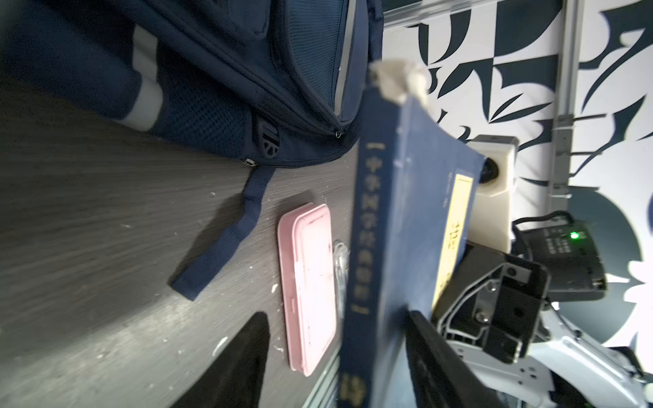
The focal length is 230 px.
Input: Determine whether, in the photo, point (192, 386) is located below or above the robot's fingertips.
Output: In the photo, point (192, 386) is below the robot's fingertips.
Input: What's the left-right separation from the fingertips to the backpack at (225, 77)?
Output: Probably 0.069 metres left.
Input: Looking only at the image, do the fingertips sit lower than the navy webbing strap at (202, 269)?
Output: Yep.
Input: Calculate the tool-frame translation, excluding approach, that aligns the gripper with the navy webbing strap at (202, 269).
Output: Go 0.103 metres left and 0.042 metres down.
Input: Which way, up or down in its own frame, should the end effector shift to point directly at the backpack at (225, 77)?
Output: It's up in the gripper's frame.
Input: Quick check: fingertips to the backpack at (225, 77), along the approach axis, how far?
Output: About 0.103 metres along the axis.
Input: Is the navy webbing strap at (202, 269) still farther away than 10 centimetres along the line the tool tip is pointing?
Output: Nope
